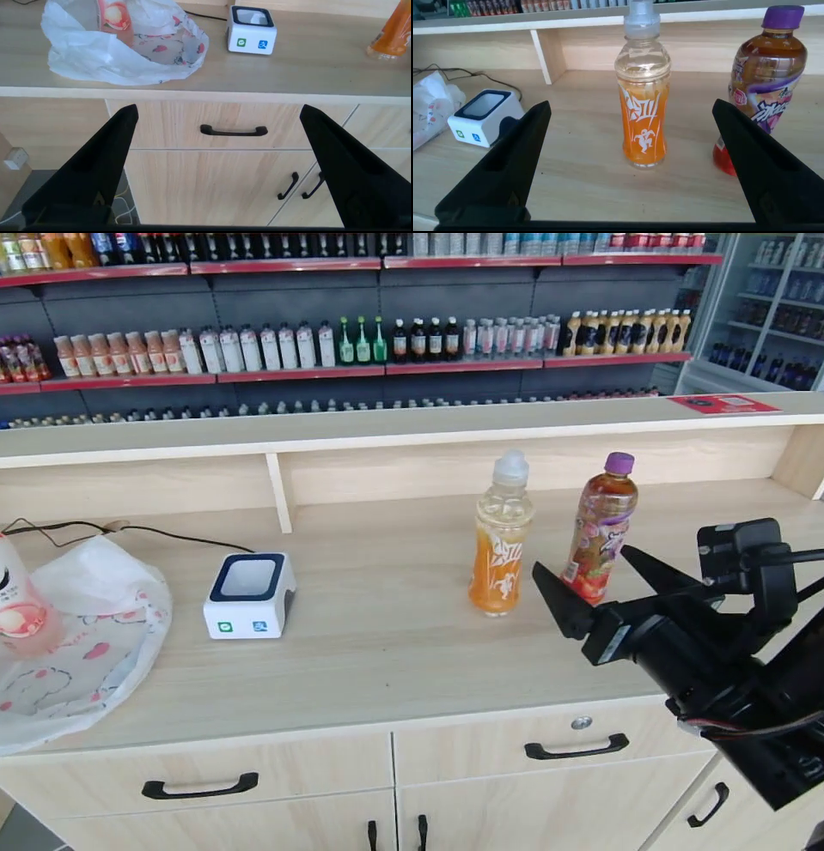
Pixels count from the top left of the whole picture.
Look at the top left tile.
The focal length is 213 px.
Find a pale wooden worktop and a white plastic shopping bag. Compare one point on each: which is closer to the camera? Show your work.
Pale wooden worktop: pixel (308, 70), depth ~ 44.1 cm
White plastic shopping bag: pixel (96, 54), depth ~ 28.1 cm
Depths: 28.1 < 44.1
Closer to the camera: white plastic shopping bag
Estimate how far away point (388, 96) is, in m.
0.397
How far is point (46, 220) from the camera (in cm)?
6.2
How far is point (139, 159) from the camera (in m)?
0.473
